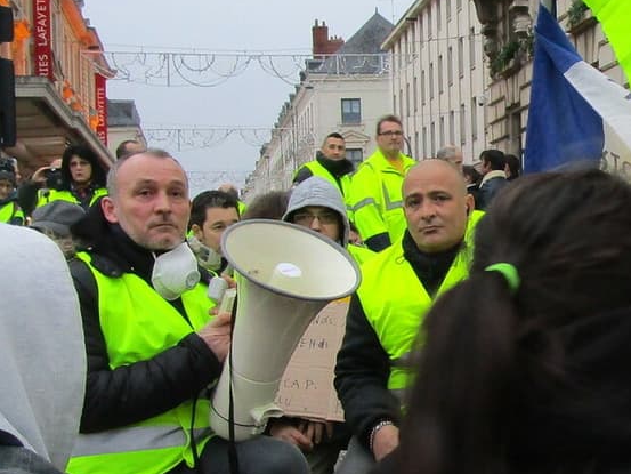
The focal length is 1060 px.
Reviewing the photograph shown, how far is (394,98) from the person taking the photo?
228 ft

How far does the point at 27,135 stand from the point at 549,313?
103 feet

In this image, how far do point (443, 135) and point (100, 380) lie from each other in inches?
2003

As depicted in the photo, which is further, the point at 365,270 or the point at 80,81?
the point at 80,81

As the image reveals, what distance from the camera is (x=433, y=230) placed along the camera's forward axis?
383 cm

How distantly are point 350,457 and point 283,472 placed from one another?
30cm

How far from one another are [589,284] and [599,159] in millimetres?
2004

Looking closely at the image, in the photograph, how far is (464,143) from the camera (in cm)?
4838

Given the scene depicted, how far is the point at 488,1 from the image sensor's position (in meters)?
28.8

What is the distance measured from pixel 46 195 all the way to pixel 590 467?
7517 mm

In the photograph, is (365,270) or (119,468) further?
(365,270)

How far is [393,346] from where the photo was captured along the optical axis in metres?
3.63

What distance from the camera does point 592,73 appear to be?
3335 millimetres

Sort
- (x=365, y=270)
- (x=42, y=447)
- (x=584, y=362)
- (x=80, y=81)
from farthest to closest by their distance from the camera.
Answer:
(x=80, y=81) > (x=365, y=270) > (x=42, y=447) > (x=584, y=362)

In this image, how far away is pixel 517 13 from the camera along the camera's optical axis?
2648cm

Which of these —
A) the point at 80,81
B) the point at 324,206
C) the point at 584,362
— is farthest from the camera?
the point at 80,81

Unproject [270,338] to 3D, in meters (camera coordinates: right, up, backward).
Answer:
(-0.12, -0.28, -2.93)

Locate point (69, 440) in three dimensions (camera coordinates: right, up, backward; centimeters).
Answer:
(-39, -32, -166)

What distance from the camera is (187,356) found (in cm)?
309

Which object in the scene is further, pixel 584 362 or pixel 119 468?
pixel 119 468

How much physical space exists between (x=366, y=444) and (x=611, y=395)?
2.34 meters

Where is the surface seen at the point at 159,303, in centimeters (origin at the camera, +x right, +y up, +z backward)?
(-49, -21, -327)

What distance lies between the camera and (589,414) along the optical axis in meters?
1.25
